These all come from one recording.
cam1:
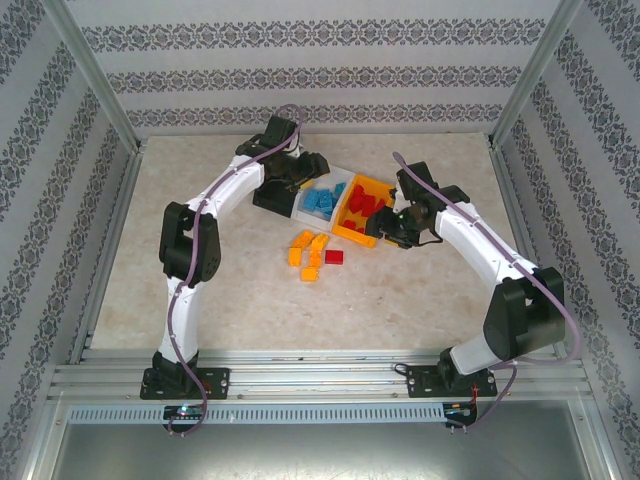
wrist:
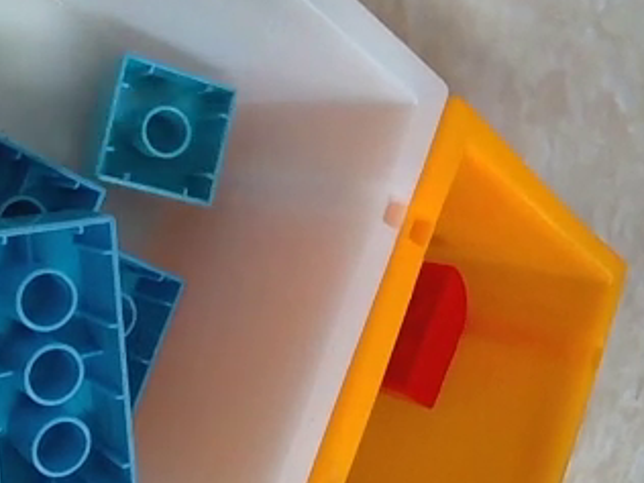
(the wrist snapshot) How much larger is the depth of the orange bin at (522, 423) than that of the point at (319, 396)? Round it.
0.09m.
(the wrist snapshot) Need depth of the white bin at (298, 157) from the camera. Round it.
0.19m.
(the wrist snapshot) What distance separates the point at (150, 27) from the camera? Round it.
0.19m.
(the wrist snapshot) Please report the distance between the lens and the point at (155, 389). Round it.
0.20m.
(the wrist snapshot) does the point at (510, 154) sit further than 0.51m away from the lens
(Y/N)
N.
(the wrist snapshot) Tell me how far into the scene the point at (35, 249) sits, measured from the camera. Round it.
0.16m.
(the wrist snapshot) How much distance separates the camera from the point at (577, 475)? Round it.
0.45m.
